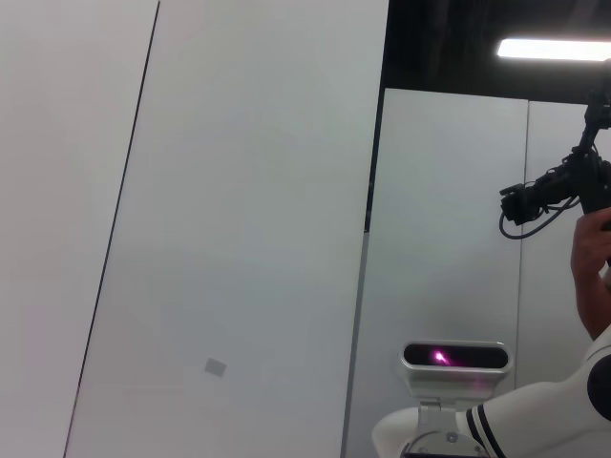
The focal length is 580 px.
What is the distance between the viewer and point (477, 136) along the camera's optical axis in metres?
1.33

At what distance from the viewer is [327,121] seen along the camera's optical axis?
0.85 m

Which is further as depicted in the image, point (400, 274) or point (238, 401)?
point (400, 274)

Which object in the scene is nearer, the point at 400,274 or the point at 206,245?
the point at 206,245

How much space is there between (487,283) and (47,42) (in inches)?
37.99

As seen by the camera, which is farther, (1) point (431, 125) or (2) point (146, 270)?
(1) point (431, 125)

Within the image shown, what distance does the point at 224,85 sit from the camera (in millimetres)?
863

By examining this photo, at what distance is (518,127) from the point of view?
134.2 cm

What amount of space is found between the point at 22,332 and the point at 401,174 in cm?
87.9

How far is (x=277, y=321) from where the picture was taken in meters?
0.80

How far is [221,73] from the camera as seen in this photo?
0.87 metres

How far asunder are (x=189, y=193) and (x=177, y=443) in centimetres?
33.8

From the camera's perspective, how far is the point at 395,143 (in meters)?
1.33

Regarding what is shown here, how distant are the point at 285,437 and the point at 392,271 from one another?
567 mm

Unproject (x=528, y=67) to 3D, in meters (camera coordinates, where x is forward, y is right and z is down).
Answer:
(3.099, 1.209, -0.870)

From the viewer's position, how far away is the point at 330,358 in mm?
791

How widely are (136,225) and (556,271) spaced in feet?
2.97

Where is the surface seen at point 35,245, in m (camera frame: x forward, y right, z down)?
(0.658, -0.295, 0.016)

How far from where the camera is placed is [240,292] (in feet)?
2.63

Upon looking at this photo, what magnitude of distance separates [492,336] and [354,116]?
24.57 inches

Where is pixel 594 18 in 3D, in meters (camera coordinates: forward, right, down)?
(3.119, 1.569, -1.136)
